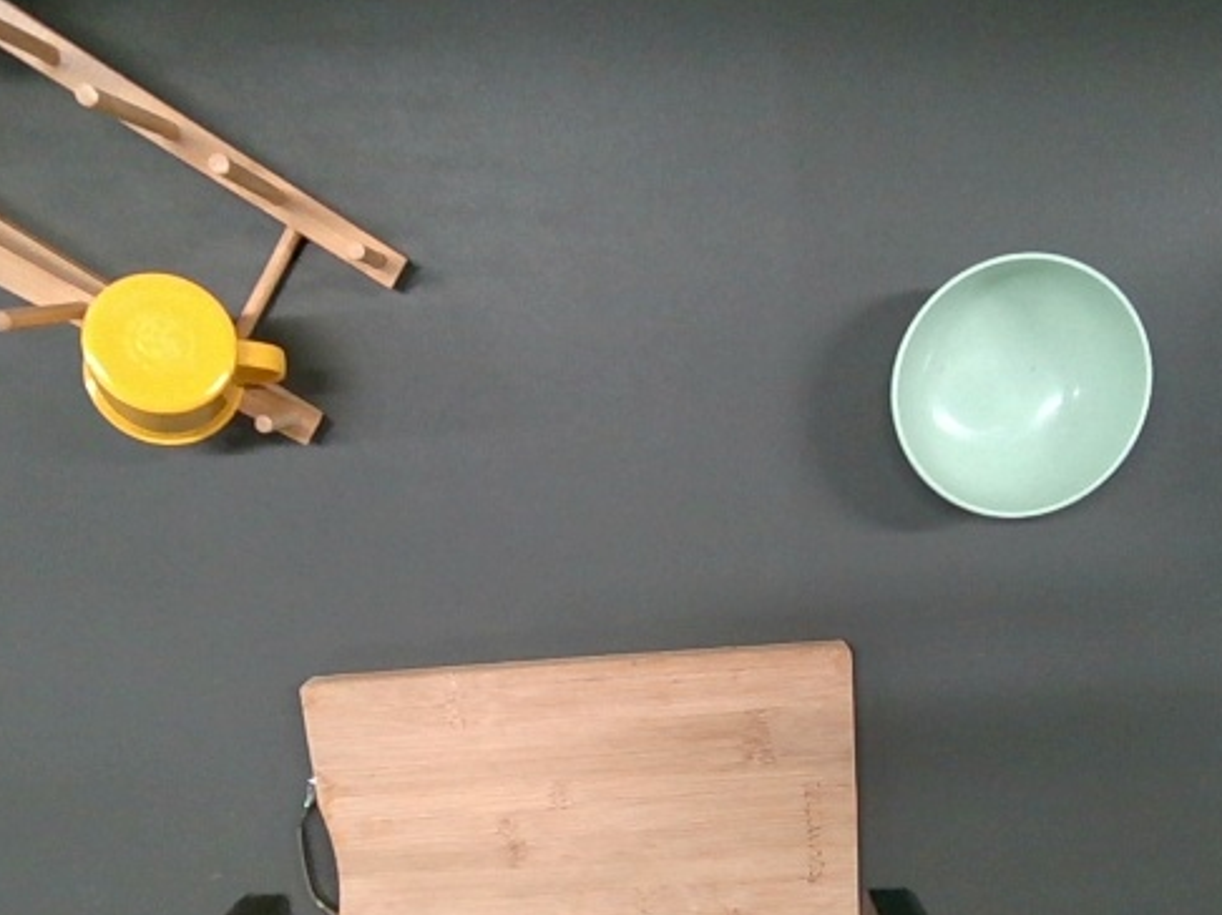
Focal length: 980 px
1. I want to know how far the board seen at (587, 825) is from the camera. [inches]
23.7 inches.
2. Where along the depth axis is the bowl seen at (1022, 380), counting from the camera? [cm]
54.3 centimetres.
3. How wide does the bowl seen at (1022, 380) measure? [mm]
136 millimetres.
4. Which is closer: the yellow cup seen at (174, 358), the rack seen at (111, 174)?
The yellow cup.
